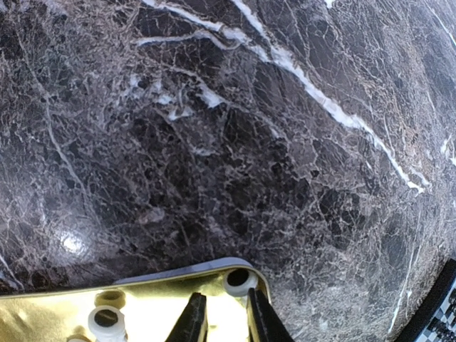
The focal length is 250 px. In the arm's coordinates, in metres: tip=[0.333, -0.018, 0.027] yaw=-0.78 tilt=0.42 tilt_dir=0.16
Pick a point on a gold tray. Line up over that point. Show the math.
Gold tray: pixel (152, 304)
Going straight down, the gripper lands at: (224, 295)
Error right in the picture ≈ -0.032 m
Error up in the picture ≈ -0.008 m
Picture right, in the arm's axes = (cos(yaw), sin(yaw)) = (cos(-0.78), sin(-0.78)) = (0.711, -0.703)
Picture up, in the arm's axes = (-sin(yaw), cos(yaw)) = (0.703, 0.711)
Move = error right × picture right + error up × picture up = -0.032 × (0.711, -0.703) + (-0.008) × (0.703, 0.711) = (-0.028, 0.017) m
New position = tip + move = (0.333, -0.018) + (-0.028, 0.017) = (0.305, -0.001) m
Distance to move = √((-0.028)² + 0.017²) = 0.033 m
Already lined up (within 0.02 m)? 0.033 ≥ 0.02, so no
